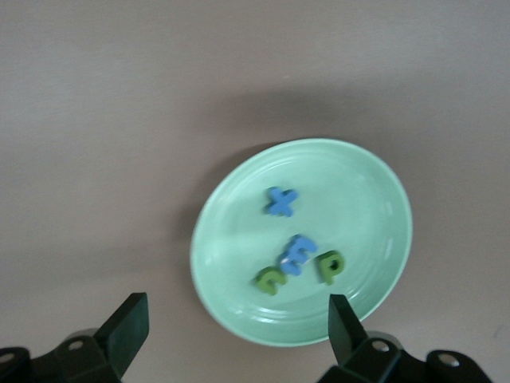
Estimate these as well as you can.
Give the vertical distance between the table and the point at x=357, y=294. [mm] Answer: Measured up from the table, the point at x=357, y=294 is at 15 millimeters.
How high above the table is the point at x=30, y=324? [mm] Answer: The point at x=30, y=324 is 0 millimeters above the table.
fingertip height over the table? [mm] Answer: To bring its tips level with the table, the hand must descend 123 millimeters.
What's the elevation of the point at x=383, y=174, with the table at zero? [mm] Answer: The point at x=383, y=174 is 26 millimeters above the table.
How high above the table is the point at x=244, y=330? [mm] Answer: Relative to the table, the height of the point at x=244, y=330 is 24 millimeters.
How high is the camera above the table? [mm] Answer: The lens's height over the table is 261 millimeters.
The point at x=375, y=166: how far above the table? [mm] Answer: Relative to the table, the height of the point at x=375, y=166 is 25 millimeters.
